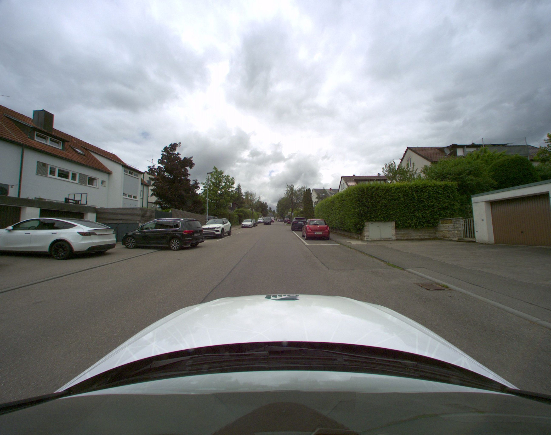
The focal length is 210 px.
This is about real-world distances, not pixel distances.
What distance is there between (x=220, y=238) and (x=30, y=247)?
993cm

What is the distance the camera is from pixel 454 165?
47.9ft

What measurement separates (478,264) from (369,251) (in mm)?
3393

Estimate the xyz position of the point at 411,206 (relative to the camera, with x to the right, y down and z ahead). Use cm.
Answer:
(864, -64, 1349)

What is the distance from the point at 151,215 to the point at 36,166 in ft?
31.3

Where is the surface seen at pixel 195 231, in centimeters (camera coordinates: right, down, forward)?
(-445, 80, 1087)

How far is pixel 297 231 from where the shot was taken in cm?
2357

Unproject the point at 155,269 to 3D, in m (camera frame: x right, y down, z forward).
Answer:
(-3.97, 1.67, 6.61)

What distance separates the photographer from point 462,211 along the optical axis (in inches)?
558

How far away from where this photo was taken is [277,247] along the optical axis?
1080 cm

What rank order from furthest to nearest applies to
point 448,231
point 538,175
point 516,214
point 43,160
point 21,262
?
point 43,160
point 538,175
point 448,231
point 516,214
point 21,262

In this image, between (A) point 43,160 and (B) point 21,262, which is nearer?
(B) point 21,262

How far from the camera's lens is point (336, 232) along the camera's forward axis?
19146 millimetres

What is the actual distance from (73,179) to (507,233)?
31.1 m

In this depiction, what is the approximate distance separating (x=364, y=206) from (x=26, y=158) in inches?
954

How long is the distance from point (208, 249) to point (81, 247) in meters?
4.89

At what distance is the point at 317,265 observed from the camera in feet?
21.7

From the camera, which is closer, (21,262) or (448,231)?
(21,262)

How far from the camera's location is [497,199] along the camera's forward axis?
33.4 feet

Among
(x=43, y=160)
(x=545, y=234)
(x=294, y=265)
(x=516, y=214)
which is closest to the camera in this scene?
(x=294, y=265)

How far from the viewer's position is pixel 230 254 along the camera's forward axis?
29.7ft

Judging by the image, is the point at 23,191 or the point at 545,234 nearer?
the point at 545,234

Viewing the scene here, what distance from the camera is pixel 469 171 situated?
549 inches
